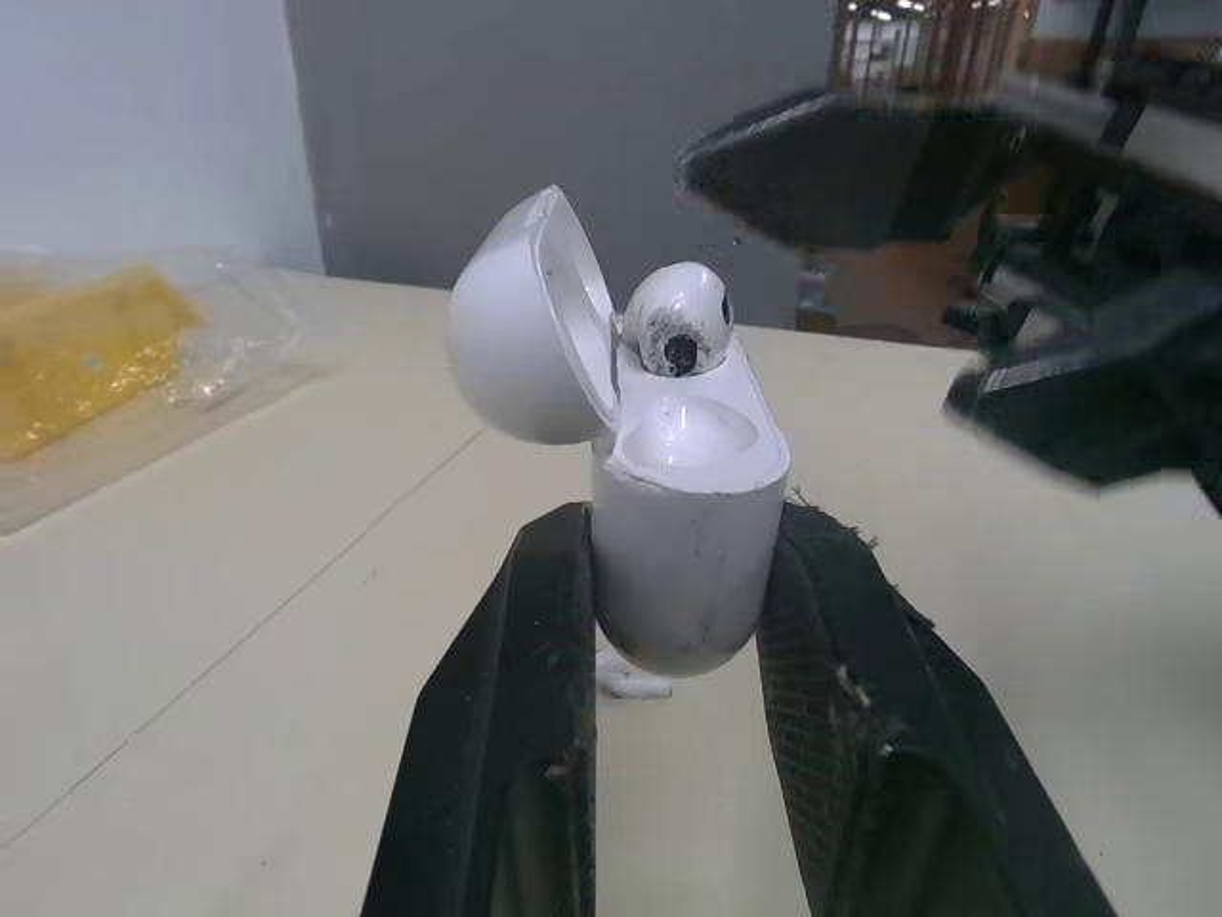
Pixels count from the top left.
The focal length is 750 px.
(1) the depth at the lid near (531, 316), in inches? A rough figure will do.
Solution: approximately 3 in
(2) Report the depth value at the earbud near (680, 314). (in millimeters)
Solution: approximately 84 mm
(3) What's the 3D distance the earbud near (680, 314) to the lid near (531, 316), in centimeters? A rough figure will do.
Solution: approximately 2 cm
